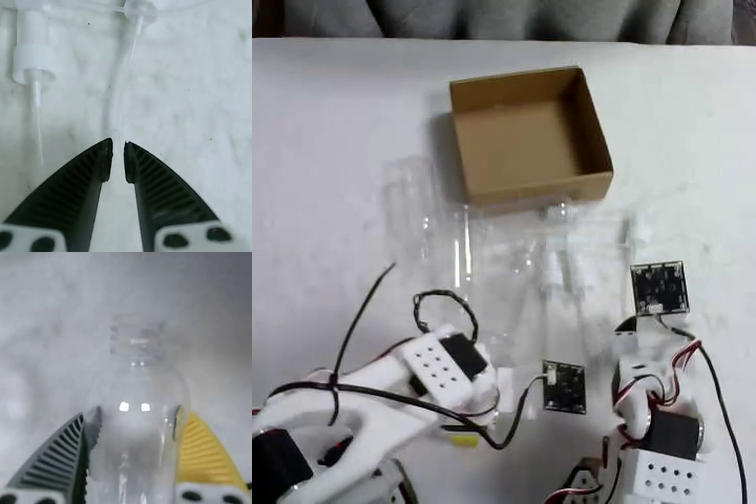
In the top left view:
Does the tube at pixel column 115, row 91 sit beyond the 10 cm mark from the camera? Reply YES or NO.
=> YES
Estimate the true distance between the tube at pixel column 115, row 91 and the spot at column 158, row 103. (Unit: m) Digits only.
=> 0.031
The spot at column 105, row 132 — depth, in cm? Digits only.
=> 16.8
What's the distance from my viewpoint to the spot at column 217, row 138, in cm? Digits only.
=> 18.2
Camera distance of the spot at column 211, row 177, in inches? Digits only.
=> 6.9
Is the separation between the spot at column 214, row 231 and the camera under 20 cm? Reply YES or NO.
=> YES
